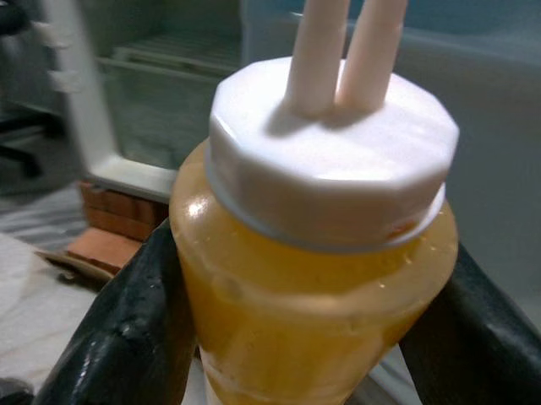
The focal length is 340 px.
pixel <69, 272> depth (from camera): 0.775 m
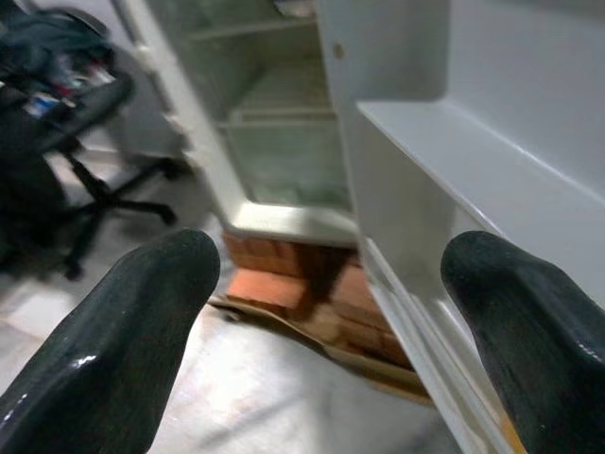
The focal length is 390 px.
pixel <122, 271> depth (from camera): 0.072 m
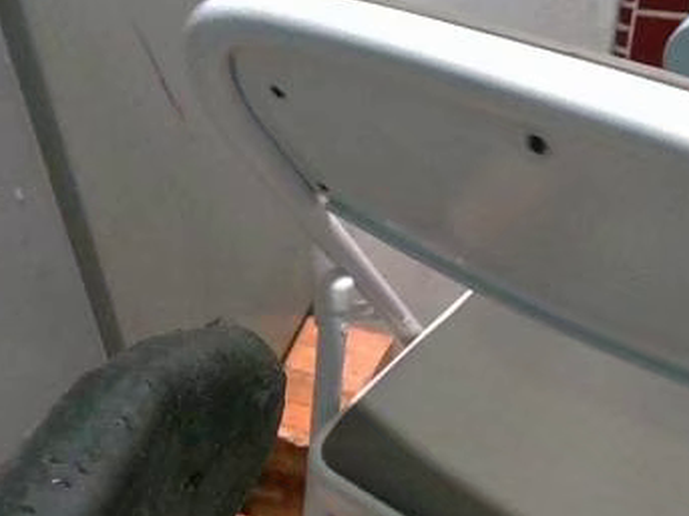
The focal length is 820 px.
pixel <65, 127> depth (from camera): 0.536 m
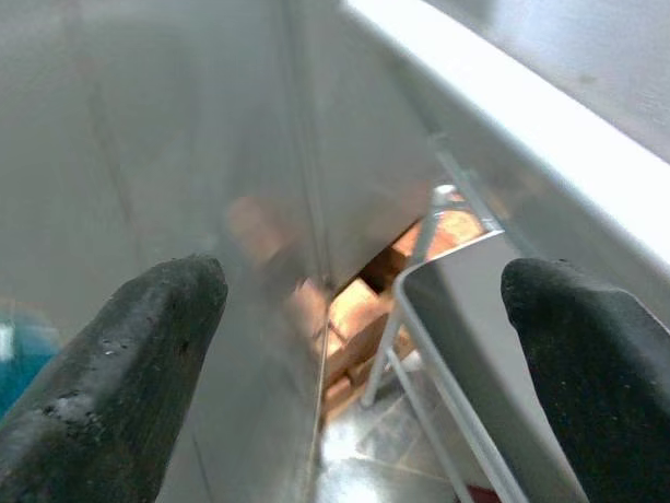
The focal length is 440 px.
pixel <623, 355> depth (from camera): 0.065 m
